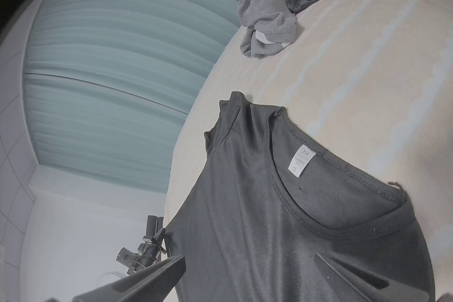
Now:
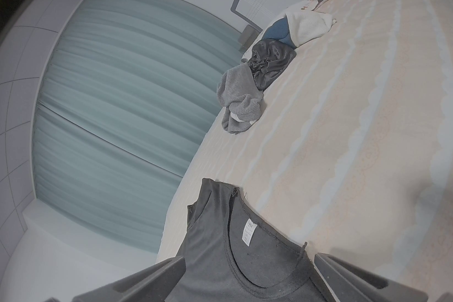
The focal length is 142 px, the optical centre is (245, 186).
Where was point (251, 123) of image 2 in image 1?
[284, 45]
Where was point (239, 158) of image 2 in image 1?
[269, 85]
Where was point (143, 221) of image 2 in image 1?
[151, 163]
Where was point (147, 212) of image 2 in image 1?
[154, 153]
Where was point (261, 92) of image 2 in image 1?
[294, 15]
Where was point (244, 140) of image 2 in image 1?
[274, 64]
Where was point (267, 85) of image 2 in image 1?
[301, 8]
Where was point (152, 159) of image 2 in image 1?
[155, 97]
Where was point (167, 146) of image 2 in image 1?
[170, 81]
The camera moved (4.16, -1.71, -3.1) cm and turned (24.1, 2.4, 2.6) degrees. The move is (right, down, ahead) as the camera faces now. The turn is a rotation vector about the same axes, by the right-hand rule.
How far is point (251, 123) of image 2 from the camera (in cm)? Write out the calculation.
In image 1: (284, 45)
Lens distortion: too large to triangulate
Depth by eye ≈ 33.3 cm
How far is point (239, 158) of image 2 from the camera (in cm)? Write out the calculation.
In image 1: (269, 85)
Lens distortion: too large to triangulate
Depth by eye ≈ 31.6 cm
